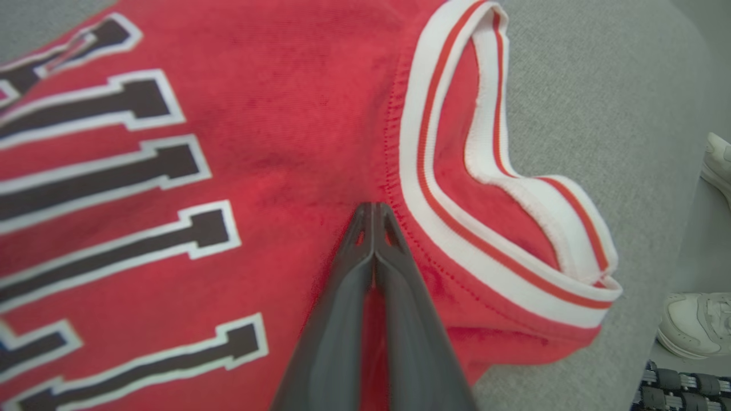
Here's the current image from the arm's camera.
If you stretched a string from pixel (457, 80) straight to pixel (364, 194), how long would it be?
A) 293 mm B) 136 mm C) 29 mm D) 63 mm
D
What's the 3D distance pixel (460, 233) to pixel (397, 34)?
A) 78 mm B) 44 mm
A
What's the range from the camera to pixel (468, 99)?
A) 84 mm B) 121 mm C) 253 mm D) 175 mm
B
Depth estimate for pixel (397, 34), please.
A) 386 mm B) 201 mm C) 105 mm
C
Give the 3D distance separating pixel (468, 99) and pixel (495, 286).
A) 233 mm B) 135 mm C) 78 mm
C
